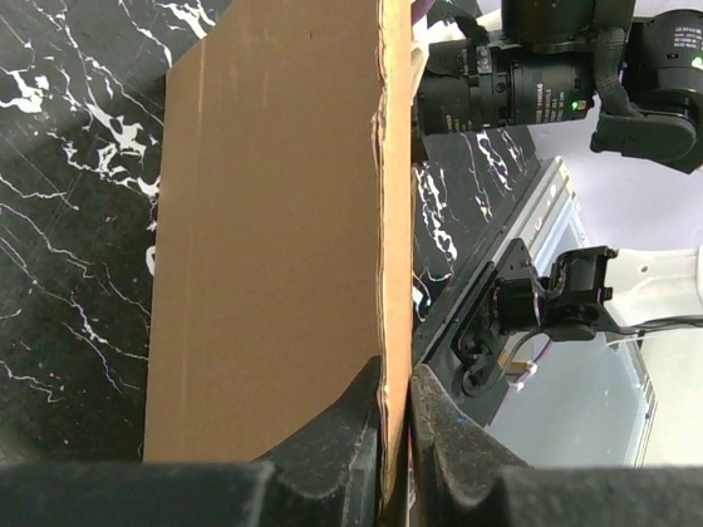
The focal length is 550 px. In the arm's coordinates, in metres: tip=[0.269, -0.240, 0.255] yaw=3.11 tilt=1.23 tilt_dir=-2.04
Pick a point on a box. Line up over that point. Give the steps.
Box: at (281, 262)
Where the gripper would land: (73, 376)
Error right in the picture ≈ 0.015 m
Error up in the picture ≈ 0.042 m
Picture right, in the arm's axes = (cos(yaw), sin(yaw)) = (cos(3.11), sin(3.11)) = (-1.000, 0.032)
Picture up, in the arm's axes = (-sin(yaw), cos(yaw)) = (-0.032, -1.000)
Move = error right × picture right + error up × picture up = 0.015 × (-1.000, 0.032) + 0.042 × (-0.032, -1.000) = (-0.016, -0.042) m
Goal = tip + move = (0.269, -0.240) + (-0.016, -0.042) = (0.253, -0.282) m
Distance to move = √((-0.016)² + (-0.042)²) = 0.045 m
Lined up before moving (within 0.02 m)? 0.045 ≥ 0.02, so no
